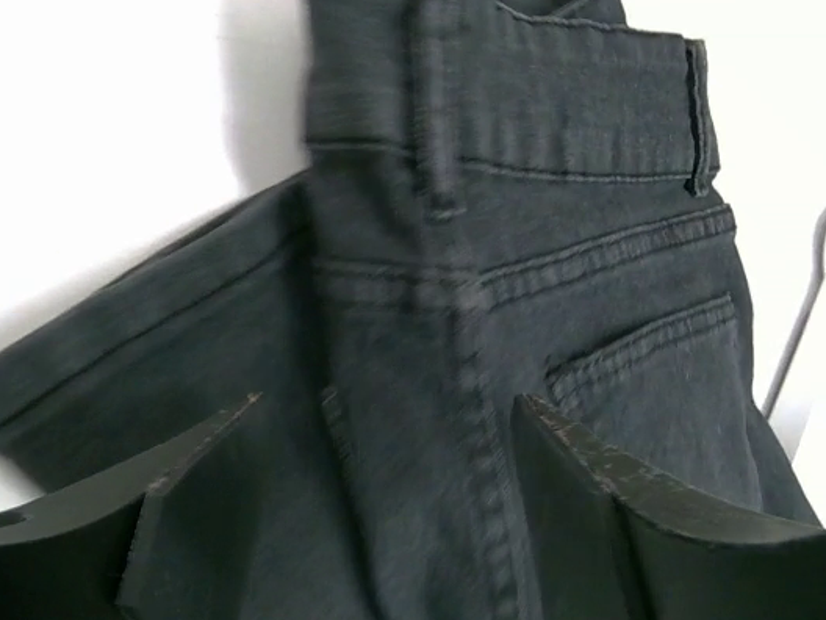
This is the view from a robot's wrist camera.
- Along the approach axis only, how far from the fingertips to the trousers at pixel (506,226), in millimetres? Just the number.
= 59
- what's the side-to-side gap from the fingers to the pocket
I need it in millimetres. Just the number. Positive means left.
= -96
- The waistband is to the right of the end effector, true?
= yep
